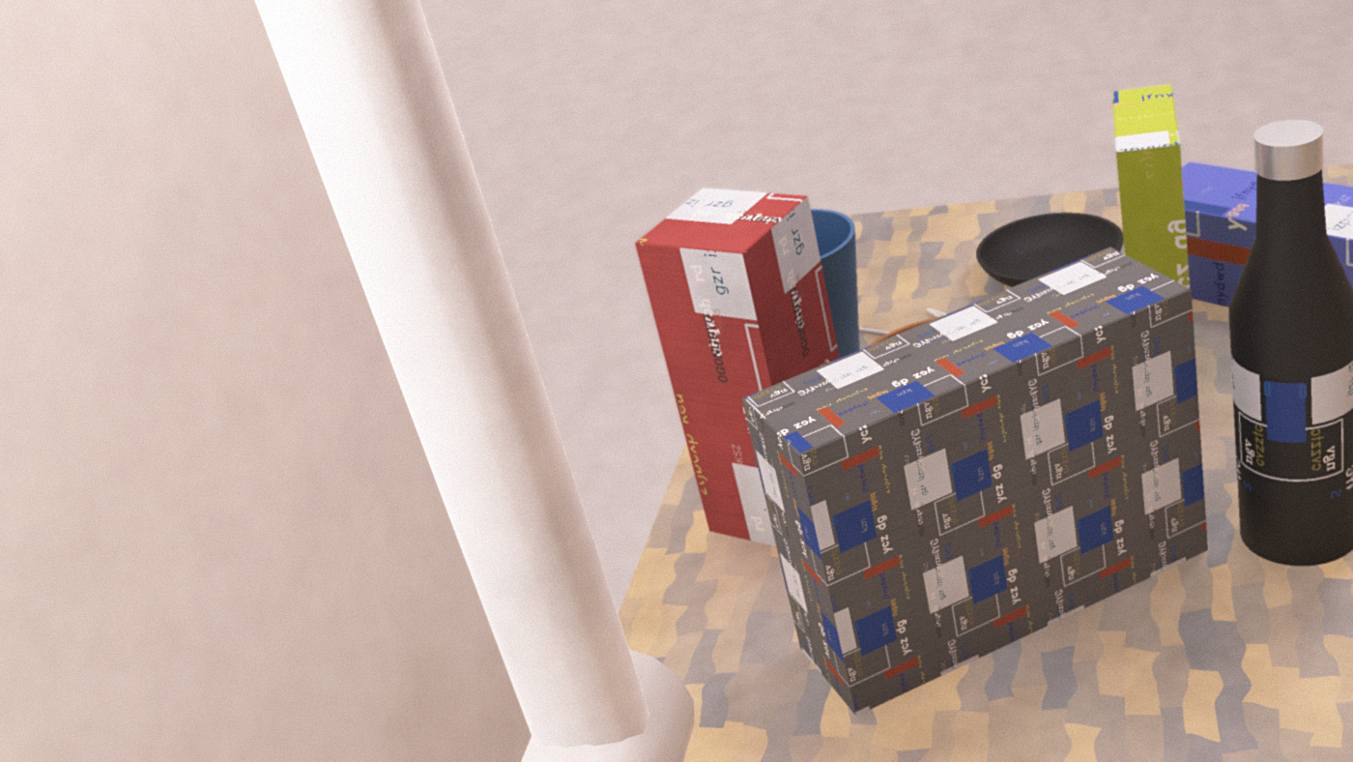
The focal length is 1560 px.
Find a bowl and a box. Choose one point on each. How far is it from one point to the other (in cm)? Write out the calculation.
Bowl: at (1044, 245), depth ≈ 116.3 cm
Box: at (984, 473), depth ≈ 75.6 cm
Difference across the image ≈ 19.2 cm
Depth difference = 116.3 − 75.6 = 40.7 cm
Distance = √(difference across the image² + depth difference²) = √(19.2² + 40.7²) = 45.0 cm
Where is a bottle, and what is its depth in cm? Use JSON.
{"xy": [1293, 362], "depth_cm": 75.1}
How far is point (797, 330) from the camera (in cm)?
86.9
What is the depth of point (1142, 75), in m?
3.647
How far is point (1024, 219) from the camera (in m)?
1.167
